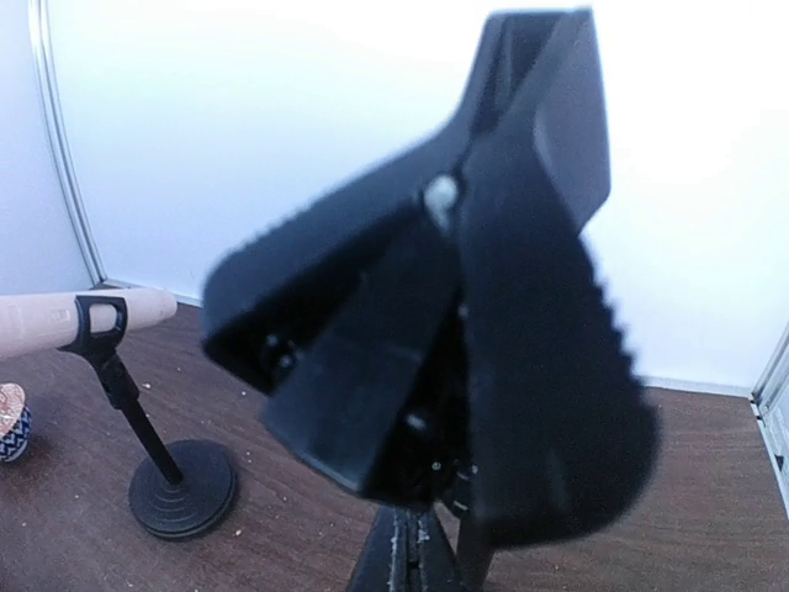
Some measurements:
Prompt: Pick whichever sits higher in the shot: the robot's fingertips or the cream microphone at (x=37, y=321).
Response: the cream microphone at (x=37, y=321)

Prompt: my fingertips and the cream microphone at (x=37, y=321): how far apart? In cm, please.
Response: 22.2

